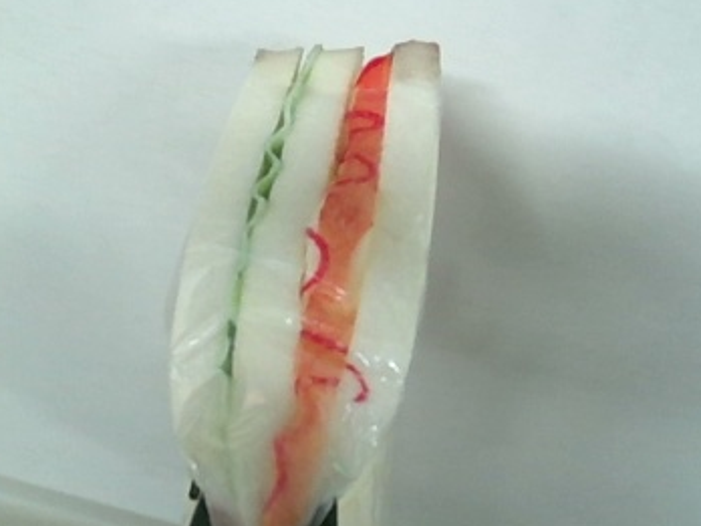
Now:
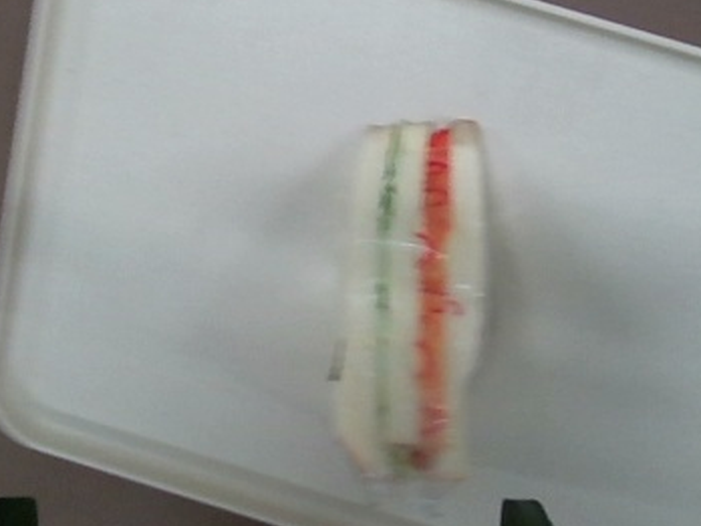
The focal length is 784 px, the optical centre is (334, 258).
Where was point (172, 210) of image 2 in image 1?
[125, 204]
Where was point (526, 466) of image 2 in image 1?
out of view
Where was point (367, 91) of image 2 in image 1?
[394, 19]
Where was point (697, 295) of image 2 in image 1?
out of view
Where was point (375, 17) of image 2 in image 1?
out of view
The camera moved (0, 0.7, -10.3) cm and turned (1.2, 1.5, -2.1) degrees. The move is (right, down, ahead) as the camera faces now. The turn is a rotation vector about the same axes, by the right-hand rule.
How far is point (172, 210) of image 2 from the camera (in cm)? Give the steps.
In image 1: (125, 204)
Lens distortion: small
Without the rotation = (125, 204) rotated by (-1.2, -1.5, 2.1) degrees = (105, 212)
Parallax in x = 105 − 172 = -67 px
Pixels from centre = 105 − 334 = -229 px
Depth = (focal length × move right − pixels from centre × move ahead) ÷ parallax = (784 × 0 − (-229) × (-10.3)) ÷ (-67) = (0 − 2358.7) ÷ (-67) = -2358.7 ÷ (-67) = 35.2 cm
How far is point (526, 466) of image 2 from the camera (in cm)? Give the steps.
In image 1: out of view, so can't triangulate
Depth ≈ 36.9 cm
